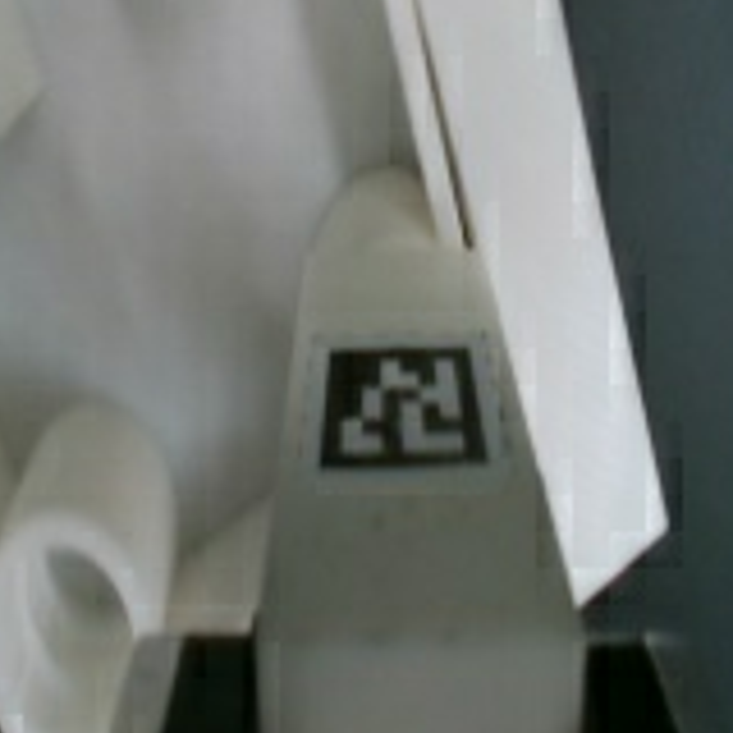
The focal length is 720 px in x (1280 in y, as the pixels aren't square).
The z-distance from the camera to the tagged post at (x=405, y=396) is 88mm.
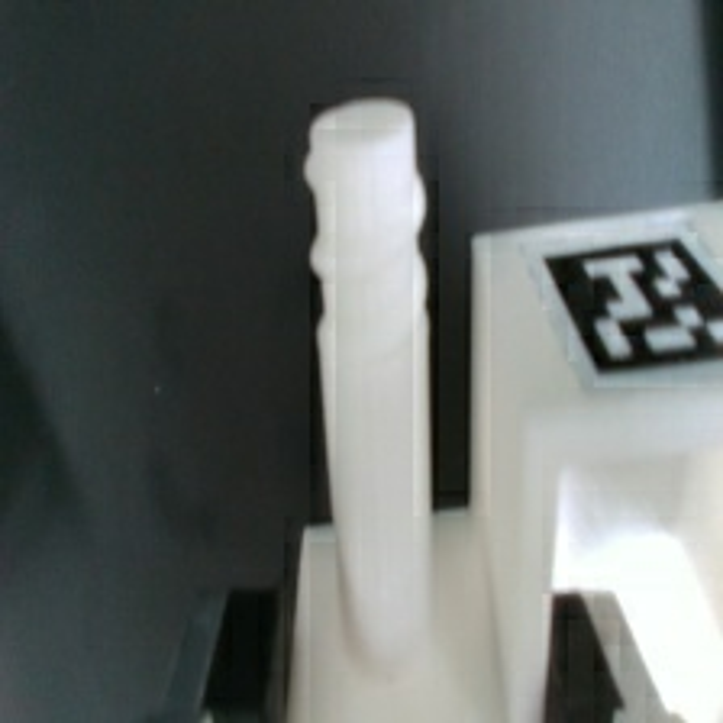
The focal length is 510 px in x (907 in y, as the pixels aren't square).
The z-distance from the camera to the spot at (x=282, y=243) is 138mm.
